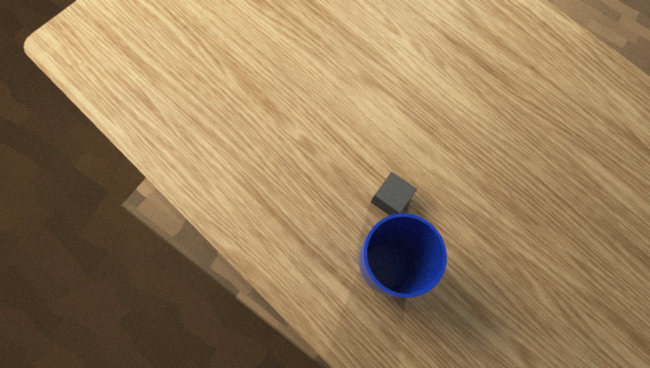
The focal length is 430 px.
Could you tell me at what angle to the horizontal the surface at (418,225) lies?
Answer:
89 deg
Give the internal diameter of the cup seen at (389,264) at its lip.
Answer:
56 millimeters
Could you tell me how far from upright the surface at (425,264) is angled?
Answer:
4 deg
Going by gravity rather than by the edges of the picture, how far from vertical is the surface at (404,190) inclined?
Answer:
90 deg
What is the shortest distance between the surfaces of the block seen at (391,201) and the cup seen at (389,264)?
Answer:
19 millimeters
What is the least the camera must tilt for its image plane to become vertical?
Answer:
74 deg
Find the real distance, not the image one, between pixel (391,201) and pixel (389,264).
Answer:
59 millimeters
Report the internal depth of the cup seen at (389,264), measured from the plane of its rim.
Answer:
92 millimeters
